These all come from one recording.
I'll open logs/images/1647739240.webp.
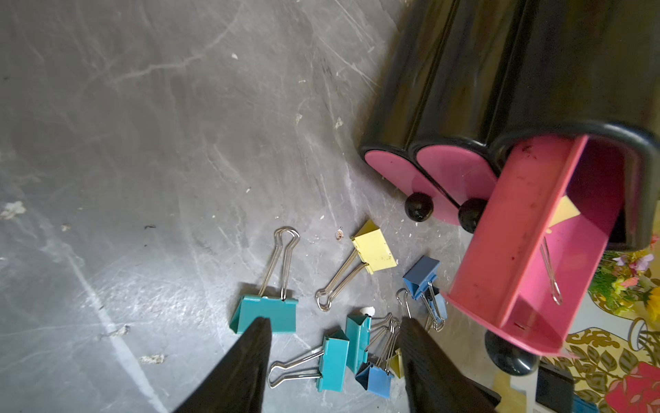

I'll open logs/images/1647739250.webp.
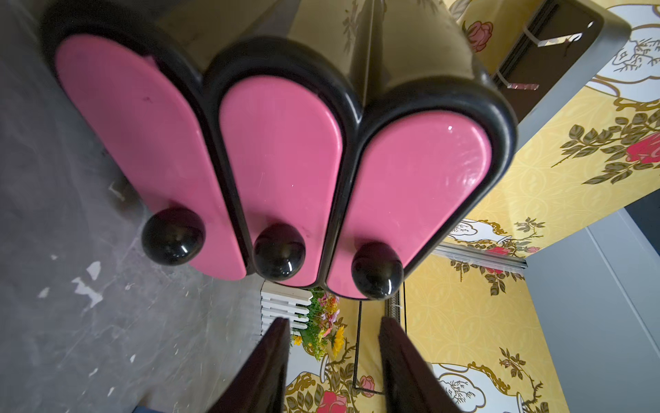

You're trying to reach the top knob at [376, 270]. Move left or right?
To grasp the top knob at [376, 270], the jaws have to slide right.

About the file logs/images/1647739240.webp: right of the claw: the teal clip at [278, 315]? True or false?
false

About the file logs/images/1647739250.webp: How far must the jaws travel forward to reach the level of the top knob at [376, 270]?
Along where the gripper points, the separation between its tips and the top knob at [376, 270] is 3.4 cm.

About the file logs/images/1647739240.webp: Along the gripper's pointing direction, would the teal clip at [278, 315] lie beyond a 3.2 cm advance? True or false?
true

